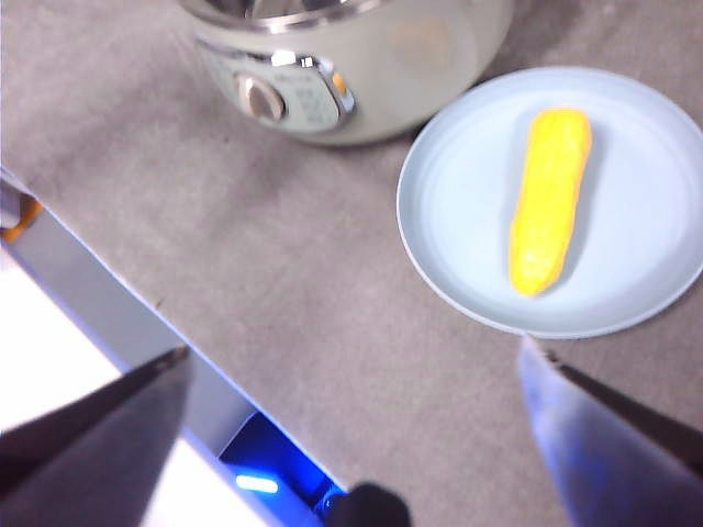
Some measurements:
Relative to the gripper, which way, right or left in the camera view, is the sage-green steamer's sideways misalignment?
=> Right
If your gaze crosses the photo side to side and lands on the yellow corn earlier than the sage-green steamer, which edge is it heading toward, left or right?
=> Left
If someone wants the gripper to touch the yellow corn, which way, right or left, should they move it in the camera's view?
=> Right
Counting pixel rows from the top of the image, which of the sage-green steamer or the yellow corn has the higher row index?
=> The yellow corn
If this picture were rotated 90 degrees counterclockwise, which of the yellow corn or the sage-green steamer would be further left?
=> The sage-green steamer
